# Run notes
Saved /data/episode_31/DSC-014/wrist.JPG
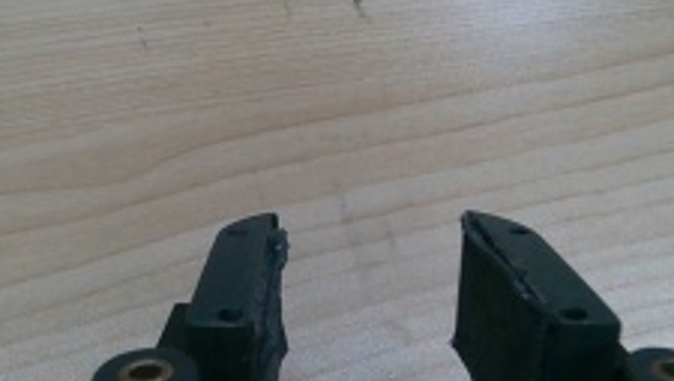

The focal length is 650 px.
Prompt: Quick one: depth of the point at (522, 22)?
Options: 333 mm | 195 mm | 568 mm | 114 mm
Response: 195 mm

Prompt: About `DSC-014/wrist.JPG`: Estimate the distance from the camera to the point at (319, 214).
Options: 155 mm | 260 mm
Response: 155 mm

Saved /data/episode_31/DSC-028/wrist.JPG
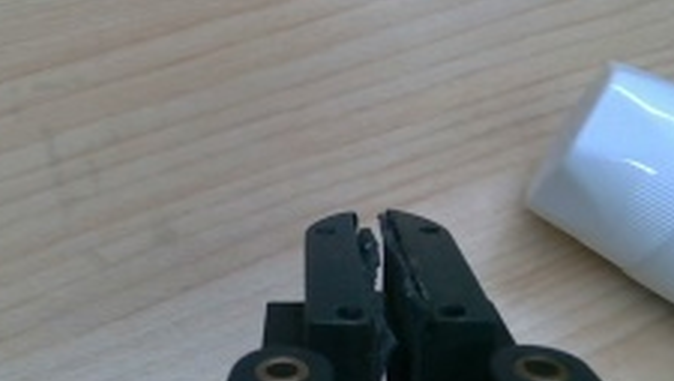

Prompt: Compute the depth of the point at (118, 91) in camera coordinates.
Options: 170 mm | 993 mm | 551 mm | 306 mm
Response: 170 mm

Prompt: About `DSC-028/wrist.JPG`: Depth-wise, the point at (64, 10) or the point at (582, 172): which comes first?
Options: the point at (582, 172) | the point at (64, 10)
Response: the point at (582, 172)

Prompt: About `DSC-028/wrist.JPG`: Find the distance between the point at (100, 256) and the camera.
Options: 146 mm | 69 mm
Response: 146 mm

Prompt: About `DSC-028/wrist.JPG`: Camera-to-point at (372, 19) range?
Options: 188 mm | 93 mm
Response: 188 mm

